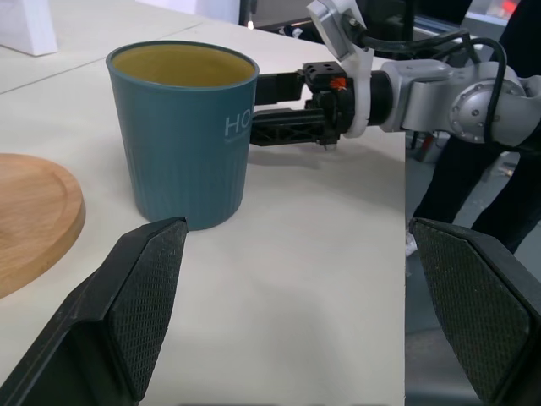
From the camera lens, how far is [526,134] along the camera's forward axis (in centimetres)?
25.8

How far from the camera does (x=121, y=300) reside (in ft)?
0.20

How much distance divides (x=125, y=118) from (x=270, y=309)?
12.5 centimetres

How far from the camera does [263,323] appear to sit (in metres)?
0.17

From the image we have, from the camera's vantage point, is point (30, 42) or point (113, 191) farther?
point (30, 42)

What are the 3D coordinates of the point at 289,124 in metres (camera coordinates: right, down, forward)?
(0.014, -0.059, 0.248)

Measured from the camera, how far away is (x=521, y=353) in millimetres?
60

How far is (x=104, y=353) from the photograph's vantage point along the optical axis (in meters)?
0.06

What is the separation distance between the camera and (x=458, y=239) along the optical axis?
0.259 ft

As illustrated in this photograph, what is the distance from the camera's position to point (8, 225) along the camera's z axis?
0.19 m

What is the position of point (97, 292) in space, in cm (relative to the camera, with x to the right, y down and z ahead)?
(-3.2, 1.6, 6.2)

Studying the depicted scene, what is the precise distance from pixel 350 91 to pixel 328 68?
3.6 centimetres

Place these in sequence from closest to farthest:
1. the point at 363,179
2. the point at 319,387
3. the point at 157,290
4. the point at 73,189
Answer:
the point at 157,290
the point at 319,387
the point at 73,189
the point at 363,179

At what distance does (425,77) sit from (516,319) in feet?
0.82

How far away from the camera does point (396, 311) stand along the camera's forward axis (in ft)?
0.61

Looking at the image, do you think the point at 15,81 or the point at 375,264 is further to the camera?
the point at 15,81

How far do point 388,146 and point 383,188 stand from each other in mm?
81

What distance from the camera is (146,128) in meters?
0.17

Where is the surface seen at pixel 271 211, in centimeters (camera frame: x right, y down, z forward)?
(0.1, 0.5, 24.0)

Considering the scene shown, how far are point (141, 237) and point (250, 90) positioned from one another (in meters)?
0.12

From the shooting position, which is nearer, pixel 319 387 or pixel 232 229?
pixel 319 387

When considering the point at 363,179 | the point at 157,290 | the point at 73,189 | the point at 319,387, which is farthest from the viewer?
the point at 363,179
